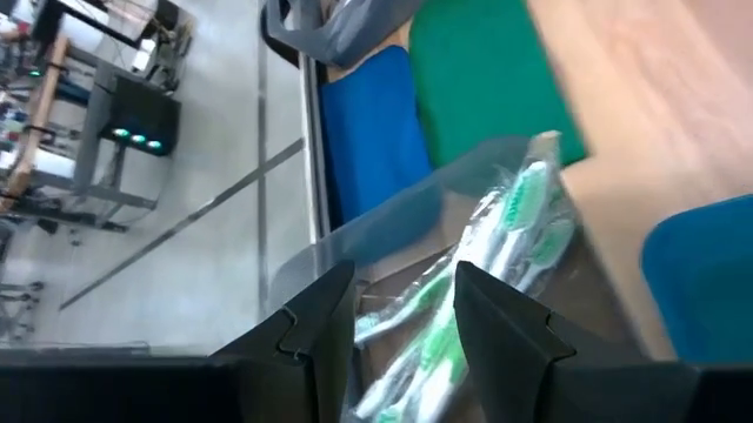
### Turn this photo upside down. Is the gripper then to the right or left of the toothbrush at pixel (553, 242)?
right

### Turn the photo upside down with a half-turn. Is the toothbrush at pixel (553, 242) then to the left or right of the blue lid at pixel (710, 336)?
right

